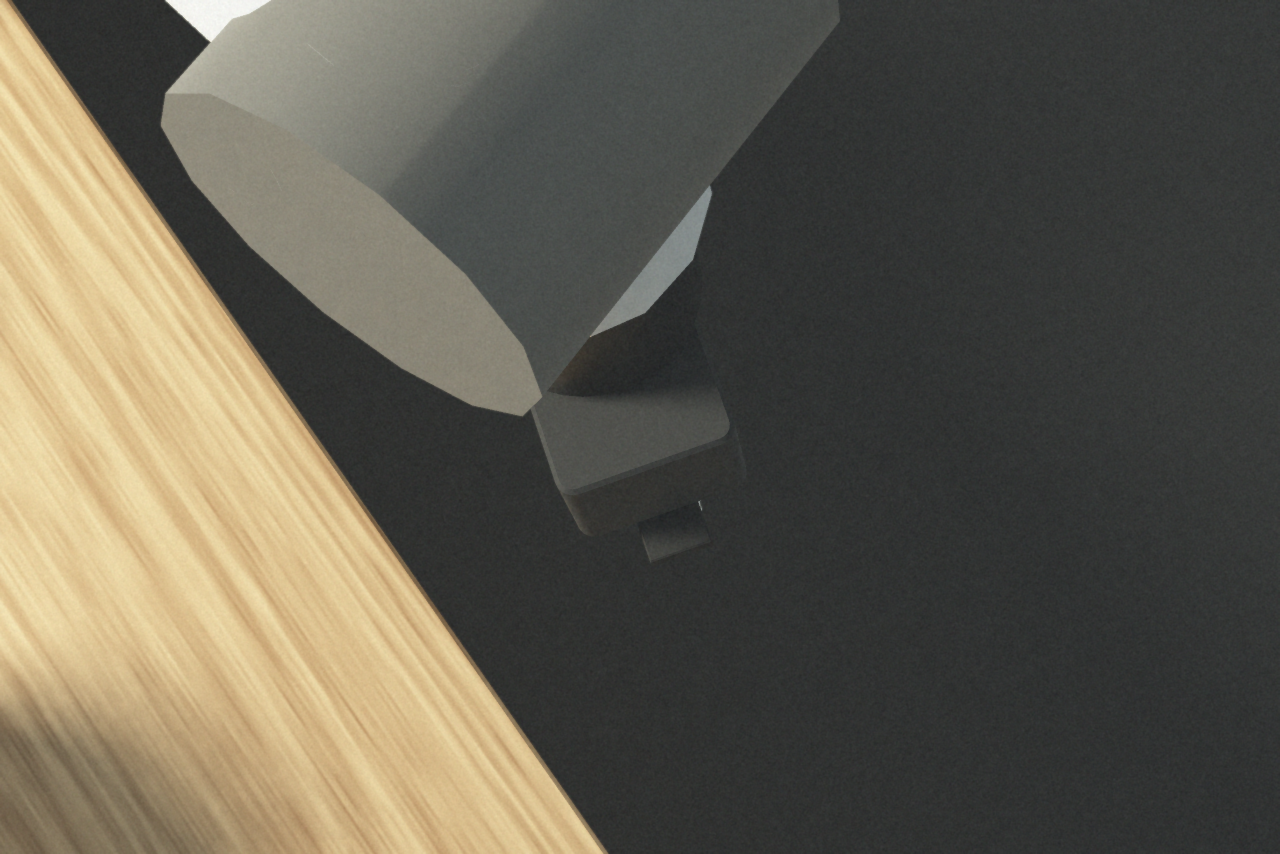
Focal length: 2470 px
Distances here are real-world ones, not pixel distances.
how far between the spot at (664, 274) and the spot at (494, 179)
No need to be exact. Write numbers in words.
Eleven centimetres
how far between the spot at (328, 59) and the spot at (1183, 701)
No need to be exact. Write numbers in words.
One hundred forty-three centimetres
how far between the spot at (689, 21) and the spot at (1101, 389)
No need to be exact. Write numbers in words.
One hundred forty-two centimetres
